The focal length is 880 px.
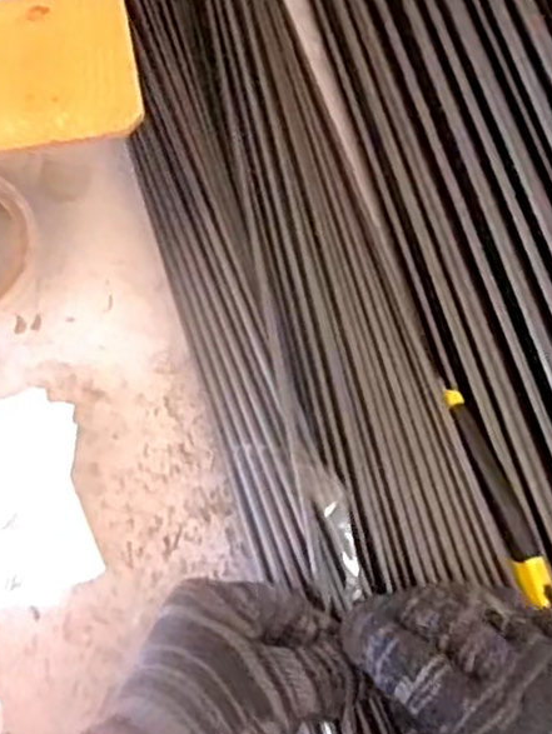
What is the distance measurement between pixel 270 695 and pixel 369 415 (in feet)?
0.57

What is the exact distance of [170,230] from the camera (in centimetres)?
48.2

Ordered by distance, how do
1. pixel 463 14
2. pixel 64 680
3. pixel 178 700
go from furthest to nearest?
pixel 463 14 → pixel 64 680 → pixel 178 700

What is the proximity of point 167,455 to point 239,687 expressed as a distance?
0.553 feet

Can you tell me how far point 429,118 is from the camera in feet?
1.77

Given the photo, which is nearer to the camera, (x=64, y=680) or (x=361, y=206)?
(x=64, y=680)

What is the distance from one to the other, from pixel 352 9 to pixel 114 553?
0.37m

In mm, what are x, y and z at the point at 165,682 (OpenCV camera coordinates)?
(-45, 125, 348)

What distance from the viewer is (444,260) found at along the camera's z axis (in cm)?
51.8

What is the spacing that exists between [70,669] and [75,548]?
63mm

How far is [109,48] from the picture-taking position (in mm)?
428

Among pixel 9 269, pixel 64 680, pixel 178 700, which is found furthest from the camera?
pixel 9 269

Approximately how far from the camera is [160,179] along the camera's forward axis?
48.5cm

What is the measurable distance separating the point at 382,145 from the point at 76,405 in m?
0.24

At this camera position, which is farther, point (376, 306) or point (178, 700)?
point (376, 306)

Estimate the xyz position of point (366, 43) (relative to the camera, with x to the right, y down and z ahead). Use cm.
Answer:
(5.4, -20.2, 55.5)

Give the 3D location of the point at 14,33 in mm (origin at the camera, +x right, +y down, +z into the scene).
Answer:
(-132, -168, 426)

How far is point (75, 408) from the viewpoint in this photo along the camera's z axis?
0.48m

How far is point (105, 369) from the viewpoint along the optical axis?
1.642 ft

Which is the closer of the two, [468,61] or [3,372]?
[3,372]

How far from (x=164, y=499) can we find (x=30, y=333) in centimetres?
12.4

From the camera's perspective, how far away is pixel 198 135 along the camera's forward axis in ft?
1.60

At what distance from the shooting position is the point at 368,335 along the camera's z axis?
49.5cm
